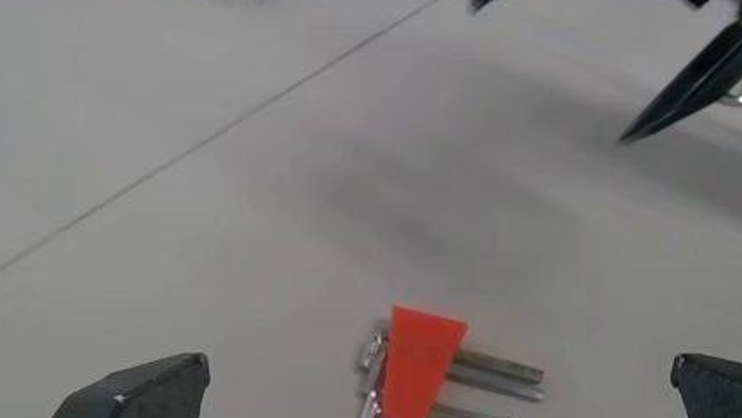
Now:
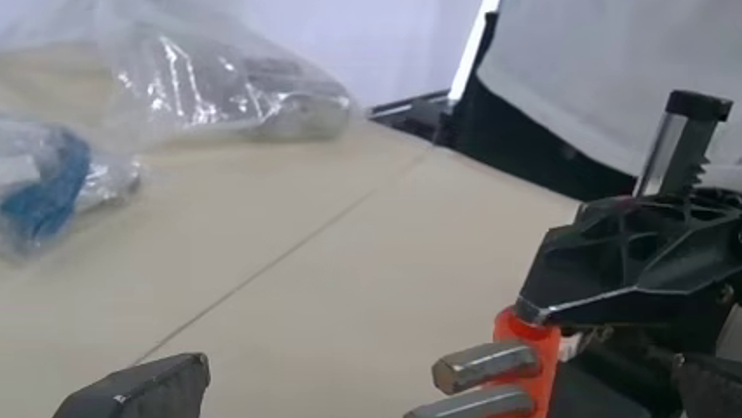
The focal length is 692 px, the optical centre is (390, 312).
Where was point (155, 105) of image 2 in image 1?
out of view
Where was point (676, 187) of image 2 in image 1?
out of view
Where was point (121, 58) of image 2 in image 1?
out of view
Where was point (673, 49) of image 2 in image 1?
out of view
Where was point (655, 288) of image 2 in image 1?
moved
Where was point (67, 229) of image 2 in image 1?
out of view
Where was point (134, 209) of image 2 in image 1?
out of view
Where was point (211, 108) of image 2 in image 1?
out of view
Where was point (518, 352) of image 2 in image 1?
moved
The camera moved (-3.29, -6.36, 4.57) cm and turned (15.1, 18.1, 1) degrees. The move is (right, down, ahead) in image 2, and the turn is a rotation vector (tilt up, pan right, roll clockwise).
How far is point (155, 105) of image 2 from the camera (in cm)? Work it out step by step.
Same point in image 1: out of view, so can't triangulate
Estimated depth ~ 59.8 cm
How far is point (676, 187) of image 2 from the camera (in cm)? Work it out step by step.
Same point in image 1: out of view, so can't triangulate
Estimated depth ~ 16.7 cm
